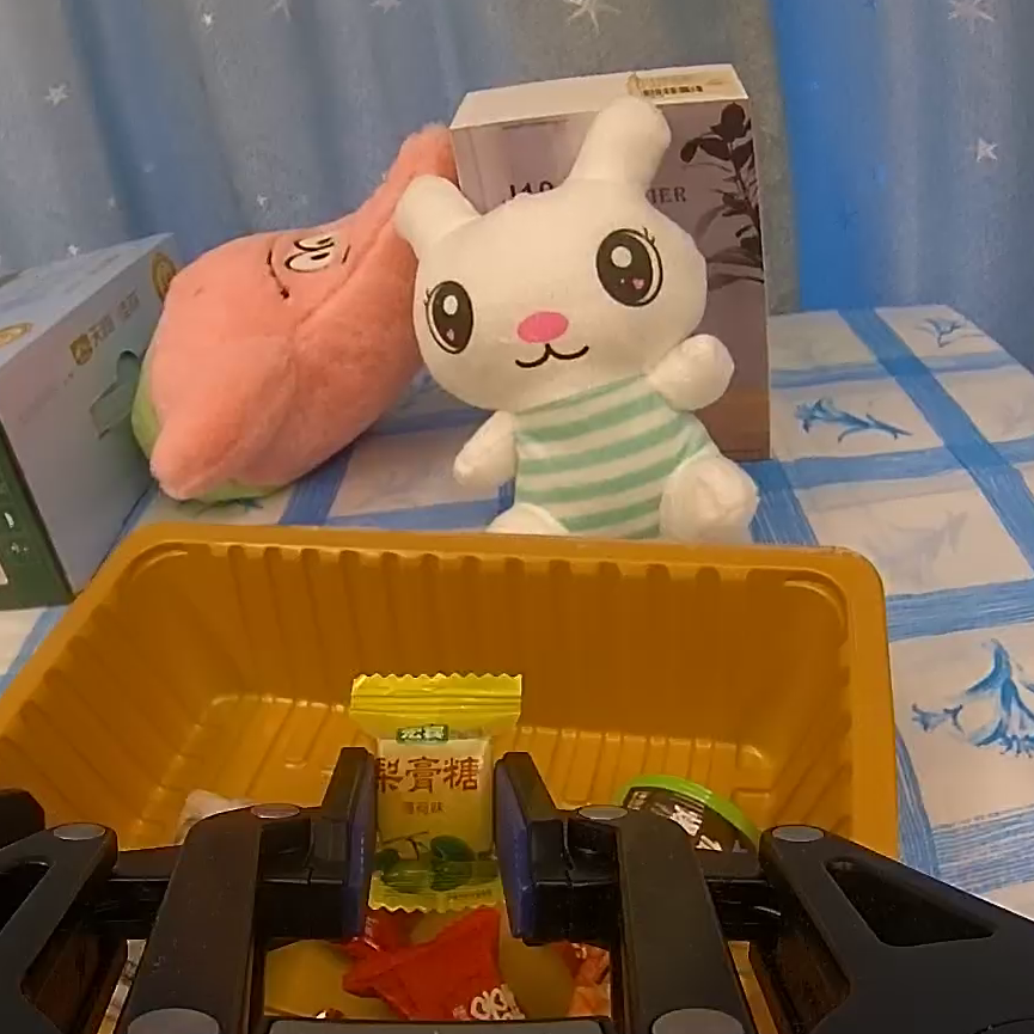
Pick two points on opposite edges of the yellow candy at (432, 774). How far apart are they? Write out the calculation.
Physical size ≈ 4.1 cm
Edge pixels: (430, 913), (435, 673)
Size in the image = sqrt((435 - 430)^2 + (913 - 673)^2) = 240 px
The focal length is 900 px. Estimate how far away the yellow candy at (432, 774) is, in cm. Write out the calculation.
Distance from the camera = focal length * physical size / size in the image = 900 * 4.1 / 240 = 15.4 cm
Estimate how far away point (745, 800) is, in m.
0.267
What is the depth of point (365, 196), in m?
0.663
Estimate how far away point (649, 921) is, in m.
0.074
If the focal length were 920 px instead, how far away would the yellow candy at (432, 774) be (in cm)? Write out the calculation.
Distance from the camera = focal length * physical size / size in the image = 920 * 4.1 / 240 = 15.7 cm
